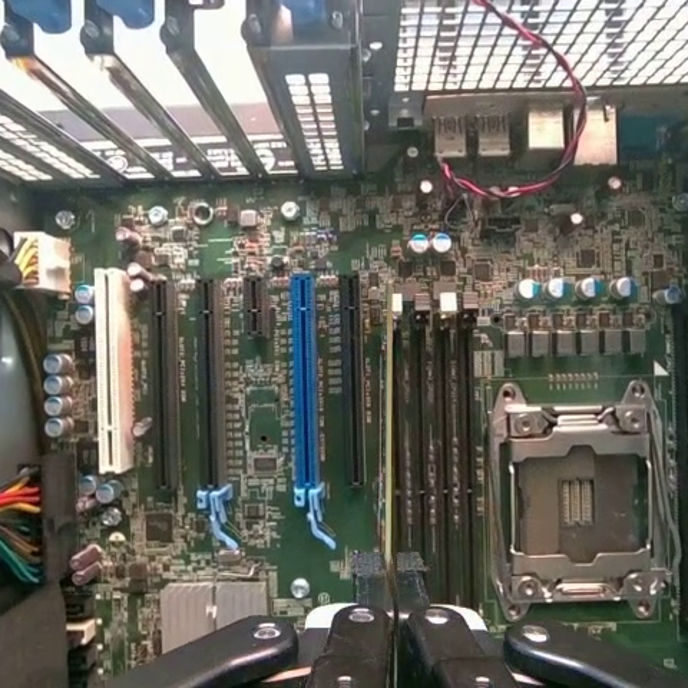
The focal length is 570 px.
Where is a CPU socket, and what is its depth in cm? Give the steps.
Position in the image: (578, 502)
Opposite edges: (577, 406), (580, 601)
Apparent span = sqrt((580 - 577)**2 + (601 - 406)**2) = 195 px
Real span ~ 8.4 cm
Depth = focal length * real span / apparent span = 570 * 8.4 / 195 = 24.6 cm
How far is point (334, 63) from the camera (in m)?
0.147
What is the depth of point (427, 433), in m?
0.245
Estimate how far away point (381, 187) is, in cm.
24.8
